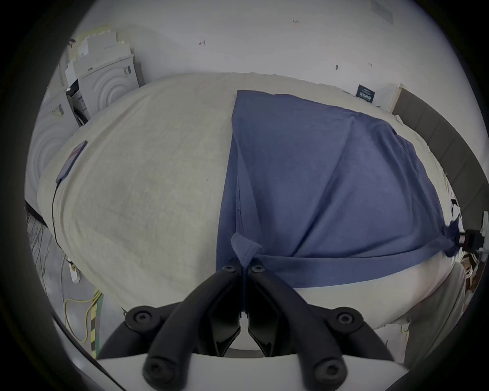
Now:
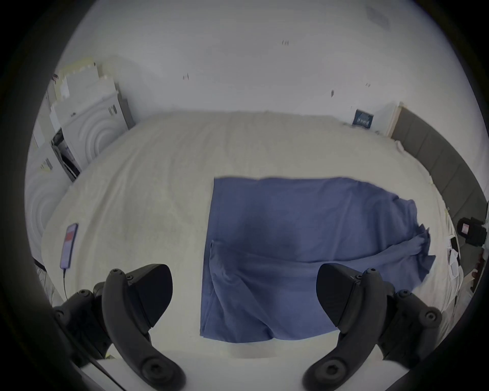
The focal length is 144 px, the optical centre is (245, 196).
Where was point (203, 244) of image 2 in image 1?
[230, 116]
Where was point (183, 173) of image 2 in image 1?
[207, 91]
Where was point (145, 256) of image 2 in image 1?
[167, 128]
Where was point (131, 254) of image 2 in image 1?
[150, 131]
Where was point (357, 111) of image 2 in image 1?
[360, 86]
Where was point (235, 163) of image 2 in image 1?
[254, 88]
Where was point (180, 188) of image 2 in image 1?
[205, 96]
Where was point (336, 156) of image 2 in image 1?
[339, 101]
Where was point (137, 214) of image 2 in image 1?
[161, 111]
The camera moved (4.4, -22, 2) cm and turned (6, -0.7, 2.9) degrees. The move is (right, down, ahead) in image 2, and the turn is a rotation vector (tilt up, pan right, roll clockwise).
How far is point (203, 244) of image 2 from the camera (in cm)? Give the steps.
In image 1: (230, 116)
Lens distortion: too large to triangulate
Depth ≈ 25.3 cm
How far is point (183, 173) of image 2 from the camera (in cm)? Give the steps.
In image 1: (207, 91)
Lens distortion: too large to triangulate
Depth ≈ 38.0 cm
